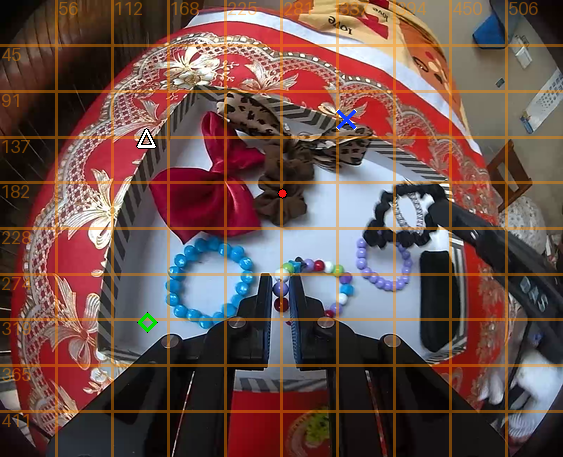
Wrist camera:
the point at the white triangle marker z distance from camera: 16.9 cm.
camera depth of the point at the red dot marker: 16.5 cm.
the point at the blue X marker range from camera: 25.5 cm.
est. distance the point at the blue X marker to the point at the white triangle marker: 24.3 cm.
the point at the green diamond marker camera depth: 12.0 cm.
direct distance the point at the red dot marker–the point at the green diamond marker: 13.8 cm.
